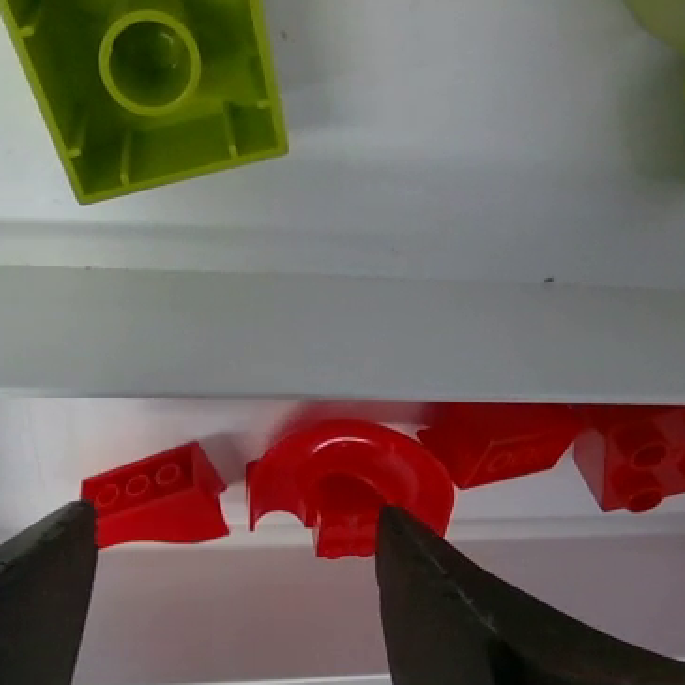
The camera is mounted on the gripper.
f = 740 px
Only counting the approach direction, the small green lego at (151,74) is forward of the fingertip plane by 1.8 centimeters.
